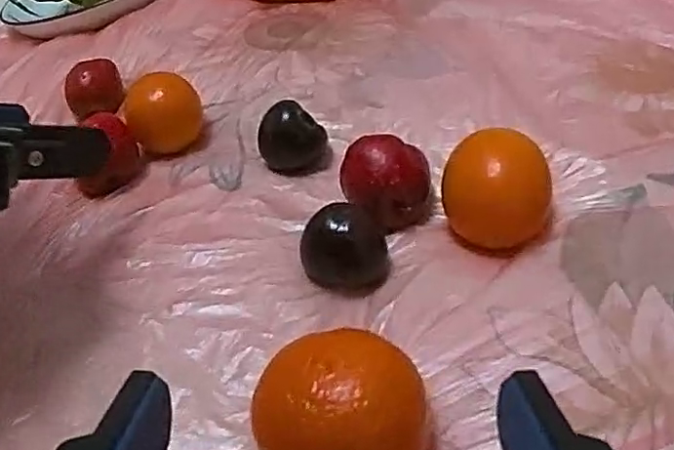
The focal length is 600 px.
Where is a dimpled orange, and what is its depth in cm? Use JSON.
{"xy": [339, 412], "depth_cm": 13.0}
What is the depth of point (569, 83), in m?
0.253
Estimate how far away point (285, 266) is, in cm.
20.6
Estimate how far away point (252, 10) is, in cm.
36.3
